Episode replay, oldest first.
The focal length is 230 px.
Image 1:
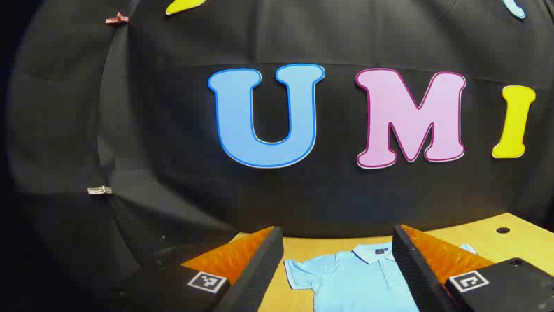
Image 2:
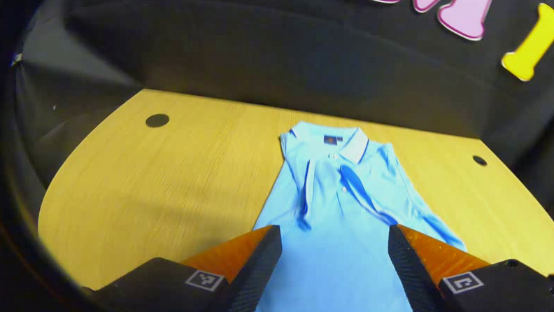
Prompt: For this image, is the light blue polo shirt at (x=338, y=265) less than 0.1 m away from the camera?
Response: no

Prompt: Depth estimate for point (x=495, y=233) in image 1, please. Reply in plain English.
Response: In camera coordinates, point (x=495, y=233) in image 1 has a depth of 0.465 m.

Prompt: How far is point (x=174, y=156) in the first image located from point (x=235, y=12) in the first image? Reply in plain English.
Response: Between point (x=174, y=156) in the first image and point (x=235, y=12) in the first image, the distance is 0.582 m.

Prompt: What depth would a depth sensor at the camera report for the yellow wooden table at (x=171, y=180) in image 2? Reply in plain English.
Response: Along the camera's viewing axis, the yellow wooden table at (x=171, y=180) in image 2 is 0.318 m out.

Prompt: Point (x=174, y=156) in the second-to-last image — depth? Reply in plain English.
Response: Looking through the camera, point (x=174, y=156) in the second-to-last image is about 0.731 m away.

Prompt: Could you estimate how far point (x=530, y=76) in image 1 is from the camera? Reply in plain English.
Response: Point (x=530, y=76) in image 1 lies at roughly 0.386 m from the camera.

